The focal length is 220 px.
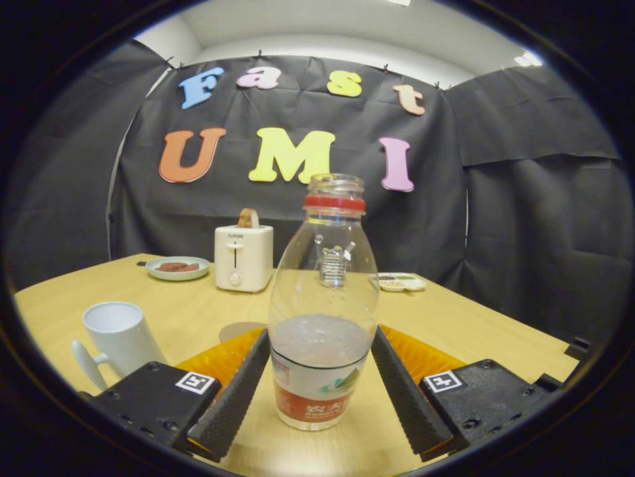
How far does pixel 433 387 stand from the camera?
5.8 cm

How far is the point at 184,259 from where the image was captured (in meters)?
0.588

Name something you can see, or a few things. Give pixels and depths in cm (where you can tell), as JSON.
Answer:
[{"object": "bottle", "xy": [321, 311], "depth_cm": 10.3}, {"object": "toaster", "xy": [243, 258], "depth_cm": 44.6}, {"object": "plate", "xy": [178, 267], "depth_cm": 52.0}, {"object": "table", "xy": [485, 331], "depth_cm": 29.3}, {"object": "flat round disc", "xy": [237, 330]}, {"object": "white cup", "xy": [118, 341]}]

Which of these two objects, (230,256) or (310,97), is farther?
(310,97)

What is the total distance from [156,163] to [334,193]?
105.6 centimetres

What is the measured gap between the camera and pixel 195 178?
2.548ft

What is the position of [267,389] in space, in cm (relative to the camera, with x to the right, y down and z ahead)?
(-5.6, 19.0, 17.8)

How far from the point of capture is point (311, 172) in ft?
2.767

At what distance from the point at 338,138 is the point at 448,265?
34.29 inches

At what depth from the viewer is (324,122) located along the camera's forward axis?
2.820 ft

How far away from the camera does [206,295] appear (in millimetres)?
401

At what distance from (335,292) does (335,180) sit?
0.067m

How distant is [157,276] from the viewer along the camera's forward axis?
436 mm

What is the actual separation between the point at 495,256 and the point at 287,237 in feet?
3.156

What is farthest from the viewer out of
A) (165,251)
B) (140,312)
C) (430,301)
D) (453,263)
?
(453,263)

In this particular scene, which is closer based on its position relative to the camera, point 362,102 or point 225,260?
point 225,260

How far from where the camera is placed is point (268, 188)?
81.8 cm

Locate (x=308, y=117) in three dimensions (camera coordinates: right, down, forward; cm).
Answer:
(-4.2, -63.4, 84.9)
